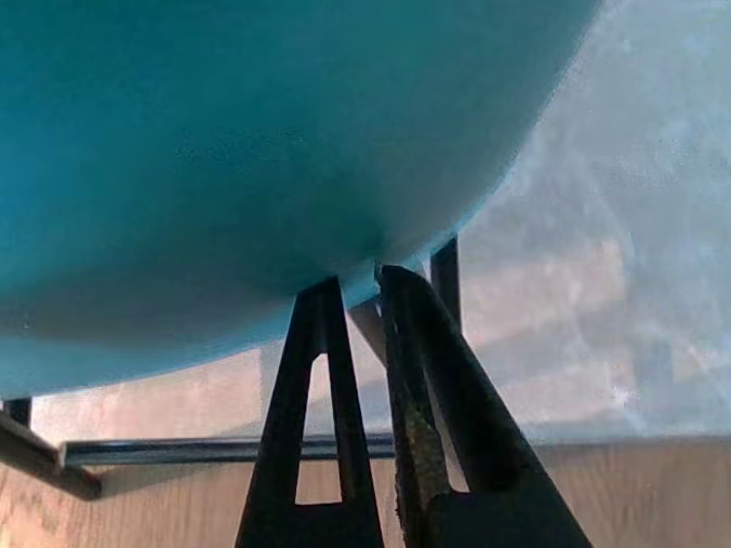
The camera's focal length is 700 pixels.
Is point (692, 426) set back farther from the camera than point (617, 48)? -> no
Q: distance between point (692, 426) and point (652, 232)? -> approximately 20.0 centimetres
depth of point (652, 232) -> approximately 74.5 centimetres
